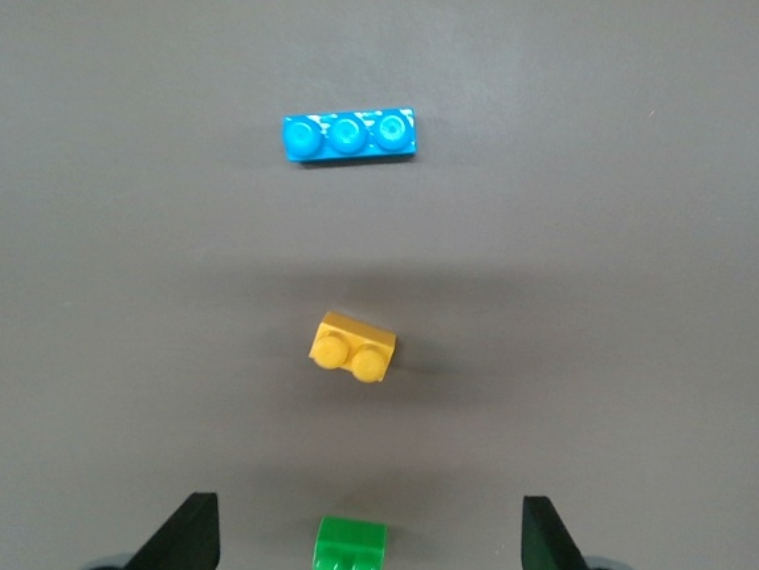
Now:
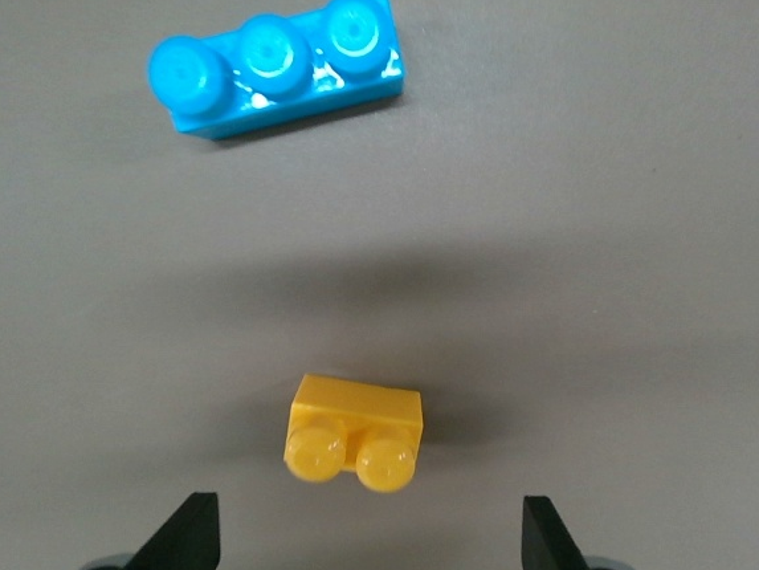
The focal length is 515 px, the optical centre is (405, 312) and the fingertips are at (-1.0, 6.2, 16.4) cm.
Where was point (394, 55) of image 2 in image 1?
[412, 142]
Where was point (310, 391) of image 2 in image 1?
[331, 319]
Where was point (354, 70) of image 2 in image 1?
[388, 147]
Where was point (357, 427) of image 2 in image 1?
[355, 344]
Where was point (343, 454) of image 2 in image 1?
[344, 357]
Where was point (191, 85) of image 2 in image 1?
[303, 142]
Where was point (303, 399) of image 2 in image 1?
[327, 322]
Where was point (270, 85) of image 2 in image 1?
[344, 148]
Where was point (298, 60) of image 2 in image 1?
[361, 138]
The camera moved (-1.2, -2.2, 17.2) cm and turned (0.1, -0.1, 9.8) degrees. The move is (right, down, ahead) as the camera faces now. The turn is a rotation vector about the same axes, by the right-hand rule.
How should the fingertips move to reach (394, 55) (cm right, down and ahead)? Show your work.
Same point in image 1: (412, 142)
Lens distortion: small
Corrected for the turn = (412, 142) rotated by (-0.1, 0.1, -9.8) degrees = (384, 144)
Parallax in y = 144 - 55 = 89 px
Pixels from centre = 144 - 312 = -168 px
Depth = (focal length × move down - pixels from centre × move ahead) / parallax = (515 × (-2.2) - (-168) × 17.2) / 89 = (-1133 - (-2889.6)) / 89 = 1756.6 / 89 = 19.7 cm
Right of the camera = (x - centre x) × depth / focal length = (394 - 405) × 19.7 / 515 = -0.4 cm
Down from the camera = (y - centre y) × depth / focal length = (55 - 312) × 19.7 / 515 = -9.8 cm
From the fingertips = (right, down, depth) - fingertips = (-0.4, -9.8, 19.7) - (-1.0, 6.2, 16.4) = (0.6, -16.0, 3.3) cm
If I closed now, would that point be between the fingertips? no
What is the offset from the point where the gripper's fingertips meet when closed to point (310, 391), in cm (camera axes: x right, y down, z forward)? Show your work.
Same point in image 1: (331, 319)
Lens distortion: small
Corrected for the turn = (331, 319) rotated by (-0.1, 0.1, -9.8) degrees = (334, 332)
Parallax in y = 332 - 391 = -59 px
Pixels from centre = 332 - 312 = 20 px
Depth = (focal length × move down - pixels from centre × move ahead) / parallax = (515 × (-2.2) - 20 × 17.2) / (-59) = (-1133 - 344) / (-59) = -1477 / (-59) = 25.0 cm
Right of the camera = (x - centre x) × depth / focal length = (310 - 405) × 25.0 / 515 = -4.6 cm
Down from the camera = (y - centre y) × depth / focal length = (391 - 312) × 25.0 / 515 = 3.8 cm
From the fingertips = (right, down, depth) - fingertips = (-4.6, 3.8, 25.0) - (-1.0, 6.2, 16.4) = (-3.6, -2.4, 8.6) cm
If I closed now, would that point be between the fingertips? no
